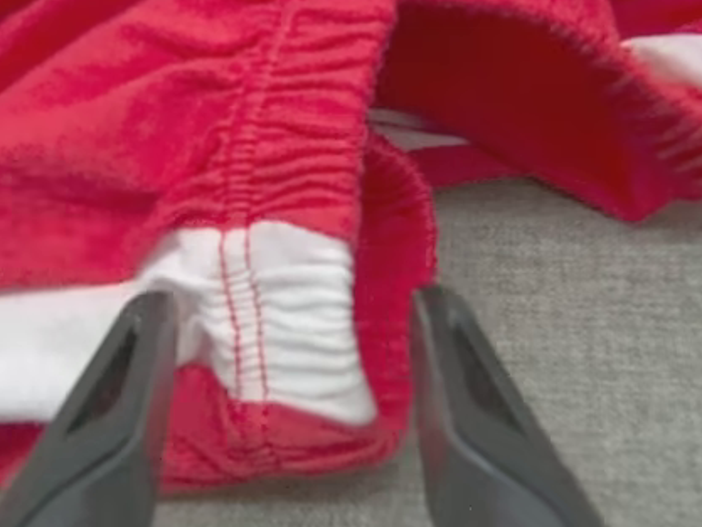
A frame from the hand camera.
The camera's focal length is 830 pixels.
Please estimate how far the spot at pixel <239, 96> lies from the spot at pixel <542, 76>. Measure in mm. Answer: roughly 52 mm
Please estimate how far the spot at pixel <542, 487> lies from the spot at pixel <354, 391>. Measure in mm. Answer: roughly 30 mm
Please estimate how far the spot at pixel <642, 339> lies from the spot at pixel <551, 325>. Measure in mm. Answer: roughly 13 mm
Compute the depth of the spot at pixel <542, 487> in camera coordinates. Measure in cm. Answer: 7.6 cm from the camera.
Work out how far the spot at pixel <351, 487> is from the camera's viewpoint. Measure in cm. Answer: It's about 11.8 cm away.
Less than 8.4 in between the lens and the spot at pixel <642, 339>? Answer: Yes.
